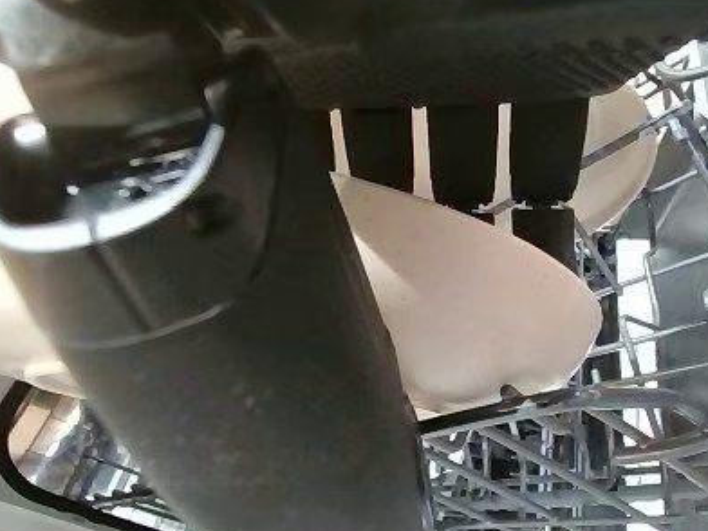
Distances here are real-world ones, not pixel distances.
A straight line from pixel (246, 362) to pixel (288, 288) would be 1.0 centimetres long.
From pixel (208, 407) to pixel (385, 9) it is 4.7 centimetres.
The range from the camera to pixel (246, 362) is 6.3 centimetres.
From where the picture was taken, pixel (342, 430) is about 7.3 centimetres away.
The scene depth at pixel (288, 288) is 6.1 centimetres.
The scene depth at pixel (528, 372) is 11.4 centimetres.
The z-distance from the camera to pixel (208, 407) is 6.6 centimetres.
